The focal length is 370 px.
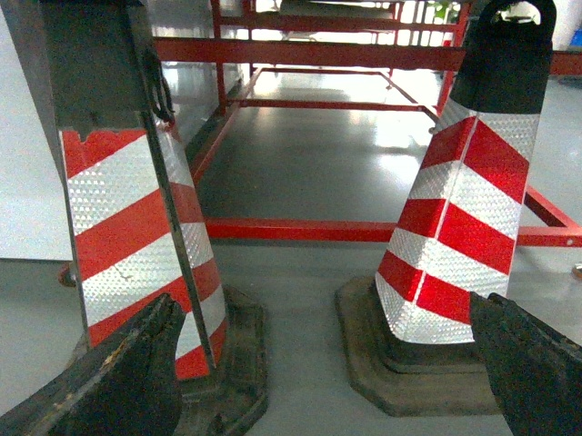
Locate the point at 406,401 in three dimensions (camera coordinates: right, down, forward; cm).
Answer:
(18.4, 30.3, 63.1)

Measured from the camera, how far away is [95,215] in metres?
0.456

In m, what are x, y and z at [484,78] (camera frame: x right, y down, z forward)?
(0.252, -0.202, 0.500)

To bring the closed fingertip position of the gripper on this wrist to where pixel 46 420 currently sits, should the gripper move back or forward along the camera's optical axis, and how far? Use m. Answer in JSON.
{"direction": "back", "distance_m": 0.040}

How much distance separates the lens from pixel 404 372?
0.673 m

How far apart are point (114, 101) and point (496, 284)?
633mm

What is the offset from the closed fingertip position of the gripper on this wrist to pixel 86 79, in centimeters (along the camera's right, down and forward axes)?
(-23.6, -17.9, 28.9)

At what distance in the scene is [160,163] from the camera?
0.444 metres

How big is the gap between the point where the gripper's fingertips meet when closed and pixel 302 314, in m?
0.742

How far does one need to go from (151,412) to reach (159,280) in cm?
44.5

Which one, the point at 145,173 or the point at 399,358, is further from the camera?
the point at 399,358

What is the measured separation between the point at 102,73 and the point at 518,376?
0.446 meters

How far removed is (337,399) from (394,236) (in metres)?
0.322

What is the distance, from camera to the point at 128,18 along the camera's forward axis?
1.233 ft

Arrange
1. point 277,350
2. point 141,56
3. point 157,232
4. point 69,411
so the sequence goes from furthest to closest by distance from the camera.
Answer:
point 277,350 > point 157,232 > point 141,56 > point 69,411

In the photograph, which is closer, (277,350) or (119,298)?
(119,298)

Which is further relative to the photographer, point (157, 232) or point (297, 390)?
point (297, 390)

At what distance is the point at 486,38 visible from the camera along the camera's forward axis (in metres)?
0.502

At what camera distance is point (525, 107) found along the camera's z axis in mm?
507

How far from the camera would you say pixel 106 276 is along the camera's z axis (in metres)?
0.487

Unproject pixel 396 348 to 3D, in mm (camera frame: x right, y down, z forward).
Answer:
(175, 225, 671)

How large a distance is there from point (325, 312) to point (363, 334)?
0.109 m

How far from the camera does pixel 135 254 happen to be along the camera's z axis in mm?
478

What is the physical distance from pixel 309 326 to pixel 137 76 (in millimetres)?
582

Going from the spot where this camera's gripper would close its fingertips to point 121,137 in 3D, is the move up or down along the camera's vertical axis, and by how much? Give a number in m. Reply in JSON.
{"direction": "up", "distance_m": 0.125}

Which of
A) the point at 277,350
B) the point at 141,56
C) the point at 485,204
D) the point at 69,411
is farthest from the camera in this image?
the point at 277,350

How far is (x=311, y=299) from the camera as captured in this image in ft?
2.830
